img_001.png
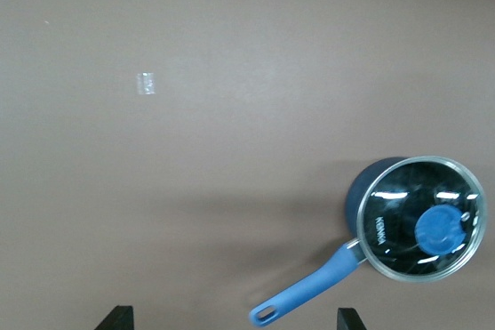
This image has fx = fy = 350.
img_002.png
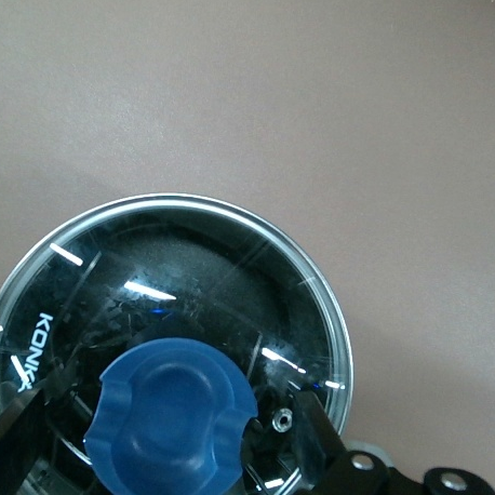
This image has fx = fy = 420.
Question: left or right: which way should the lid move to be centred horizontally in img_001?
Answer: left

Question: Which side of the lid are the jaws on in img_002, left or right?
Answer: right

